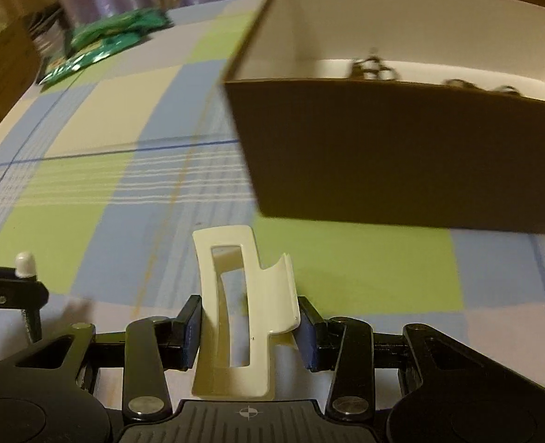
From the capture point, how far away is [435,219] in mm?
222

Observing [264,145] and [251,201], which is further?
[251,201]

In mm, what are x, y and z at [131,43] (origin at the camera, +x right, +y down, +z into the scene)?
(-244, -317, 524)

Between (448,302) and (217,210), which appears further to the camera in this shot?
(217,210)

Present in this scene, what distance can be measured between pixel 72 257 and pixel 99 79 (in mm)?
345

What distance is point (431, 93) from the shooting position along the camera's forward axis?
5.74 inches

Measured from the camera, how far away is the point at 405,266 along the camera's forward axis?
22.5 cm

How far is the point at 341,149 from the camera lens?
0.186 meters

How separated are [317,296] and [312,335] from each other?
0.118m

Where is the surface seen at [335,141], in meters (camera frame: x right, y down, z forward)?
(0.034, -0.042, 0.183)

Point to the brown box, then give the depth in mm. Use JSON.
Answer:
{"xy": [411, 159], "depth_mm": 182}

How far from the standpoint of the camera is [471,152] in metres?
0.170

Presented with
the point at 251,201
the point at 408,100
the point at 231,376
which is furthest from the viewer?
the point at 251,201

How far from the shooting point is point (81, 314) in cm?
23.2

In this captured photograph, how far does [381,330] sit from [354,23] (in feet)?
1.048

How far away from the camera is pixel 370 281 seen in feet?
0.730

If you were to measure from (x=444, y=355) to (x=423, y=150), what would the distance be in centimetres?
12.8

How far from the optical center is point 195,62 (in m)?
0.444
